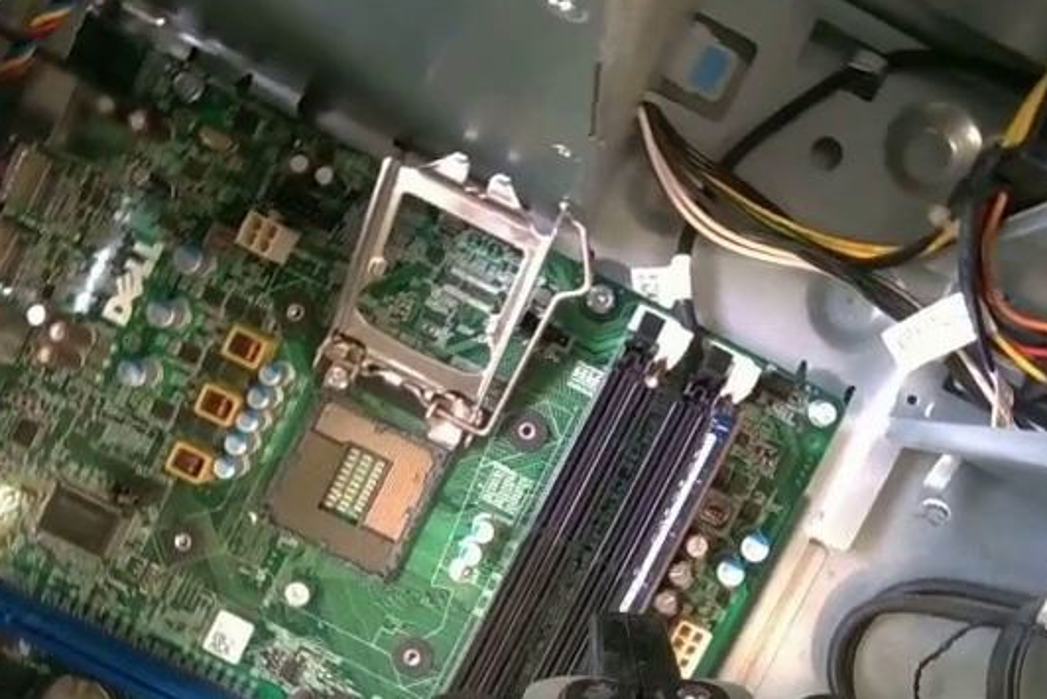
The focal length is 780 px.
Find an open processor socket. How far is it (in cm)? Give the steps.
Position in the image: (361, 477)
Edges: (293, 455), (418, 517)
Span in pixels = sqrt((418 - 293)^2 + (517 - 455)^2) = 140 px
Real span ≈ 4.0 cm
Distance = focal length * real span / span in pixels = 780 * 4.0 / 140 = 22.3 cm
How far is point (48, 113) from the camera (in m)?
0.193
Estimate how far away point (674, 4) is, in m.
0.168
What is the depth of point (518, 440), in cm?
22.5
